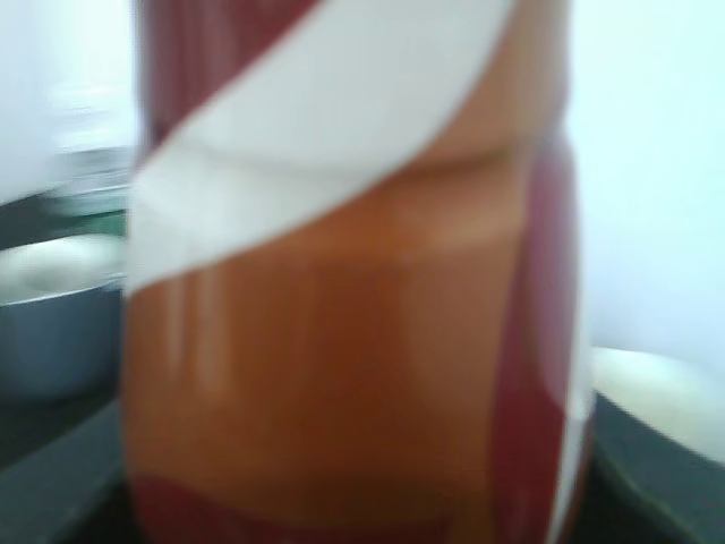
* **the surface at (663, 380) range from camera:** 13.7 inches.
